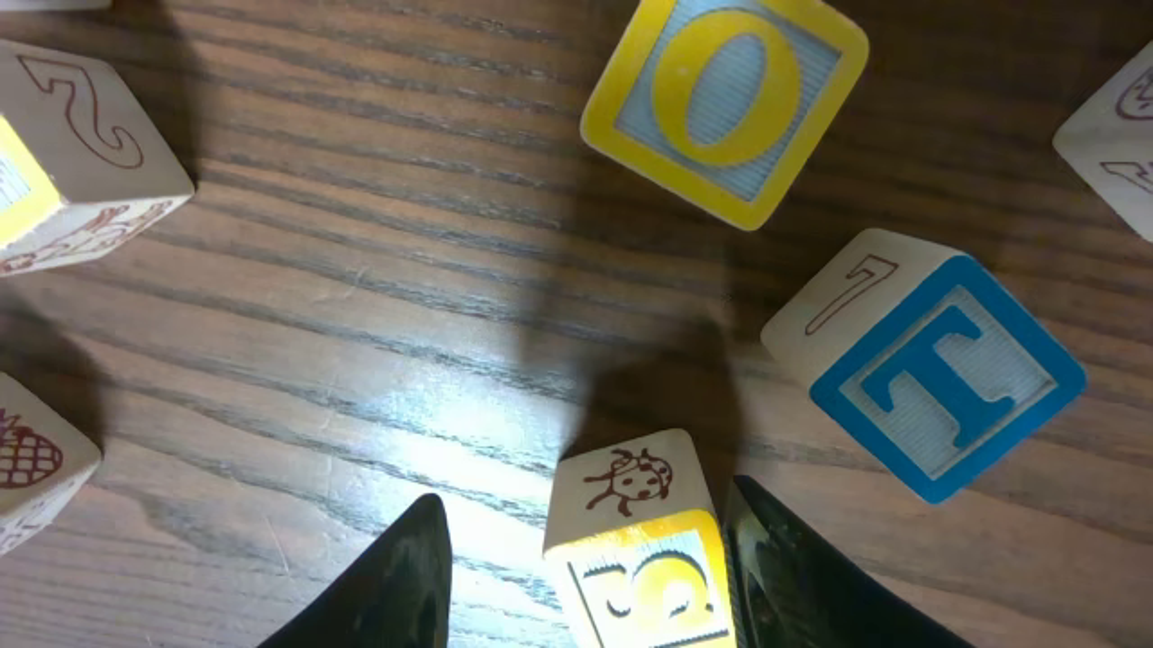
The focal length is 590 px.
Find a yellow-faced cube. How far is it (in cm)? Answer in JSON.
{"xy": [730, 74], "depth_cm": 7.8}
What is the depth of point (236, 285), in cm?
12.2
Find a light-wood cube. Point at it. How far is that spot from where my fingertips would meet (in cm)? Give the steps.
Where the fingertips would meet: pixel (569, 535), depth: about 9.5 cm
Light-wood cube: pixel (635, 548), depth: about 9.7 cm
Ahead = object depth - fingertip depth = 9.7 - 9.5 = 0.2 cm
Right of the fingertips: about 1.1 cm
Down from the fingertips: about 0.3 cm
Distance = sqrt(ahead^2 + right^2 + down^2) = sqrt(0.2^2 + 1.1^2 + 0.3^2) = 1.2 cm
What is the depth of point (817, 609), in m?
0.060
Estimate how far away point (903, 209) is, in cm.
11.0
